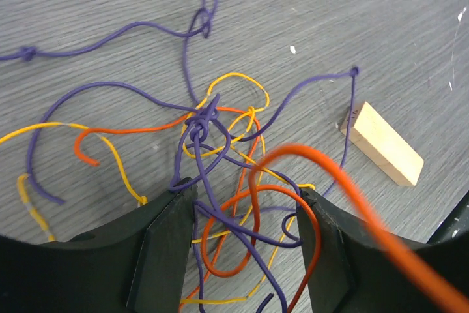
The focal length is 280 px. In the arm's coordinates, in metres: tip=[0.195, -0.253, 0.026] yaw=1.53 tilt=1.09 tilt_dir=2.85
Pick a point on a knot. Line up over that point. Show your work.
Knot: at (27, 51)
Spot straight below the gripper: (235, 192)
Error right in the picture ≈ -0.103 m
Error up in the picture ≈ 0.061 m
Picture right, in the arm's axes = (cos(yaw), sin(yaw)) = (cos(1.53), sin(1.53)) = (0.041, 0.999)
Picture up, in the arm's axes = (-sin(yaw), cos(yaw)) = (-0.999, 0.041)
Move = error right × picture right + error up × picture up = -0.103 × (0.041, 0.999) + 0.061 × (-0.999, 0.041) = (-0.065, -0.100) m
New position = tip + move = (0.195, -0.253) + (-0.065, -0.100) = (0.130, -0.353) m
Length of the move = √((-0.065)² + (-0.100)²) = 0.119 m
Lined up before moving (within 0.02 m)? 0.119 ≥ 0.02, so no
